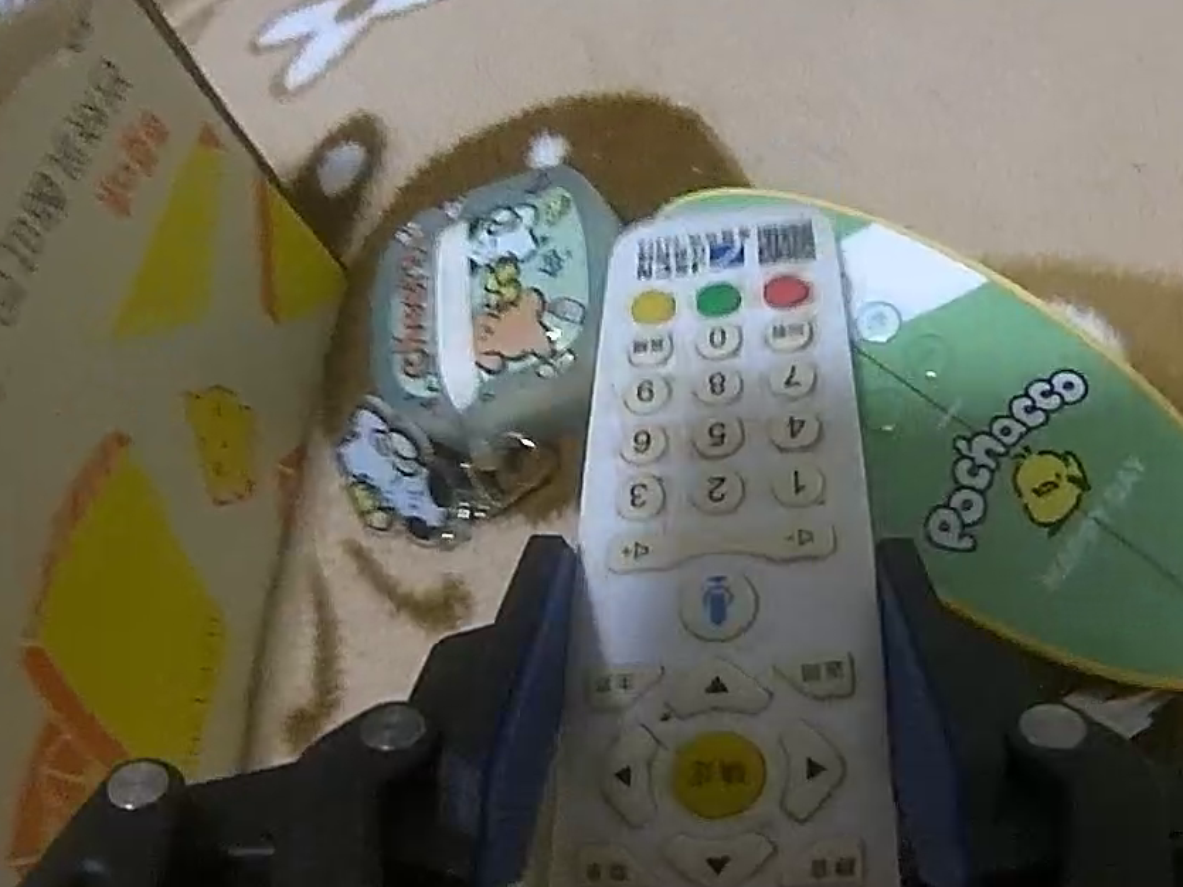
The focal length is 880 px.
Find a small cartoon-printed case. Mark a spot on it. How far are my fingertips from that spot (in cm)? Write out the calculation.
Where the fingertips would meet: pixel (724, 579), depth ≈ 12.9 cm
Small cartoon-printed case: pixel (489, 288), depth ≈ 16.6 cm
Ahead = object depth - fingertip depth = 16.6 - 12.9 = 3.7 cm
Right of the fingertips ≈ -4.5 cm
Down from the fingertips ≈ -4.6 cm
Straight-line distance = sqrt(ahead^2 + right^2 + down^2) = sqrt(3.7^2 + (-4.5)^2 + (-4.6)^2) = 7.4 cm
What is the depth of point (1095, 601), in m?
0.123
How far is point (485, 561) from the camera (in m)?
0.164
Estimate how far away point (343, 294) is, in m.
0.212
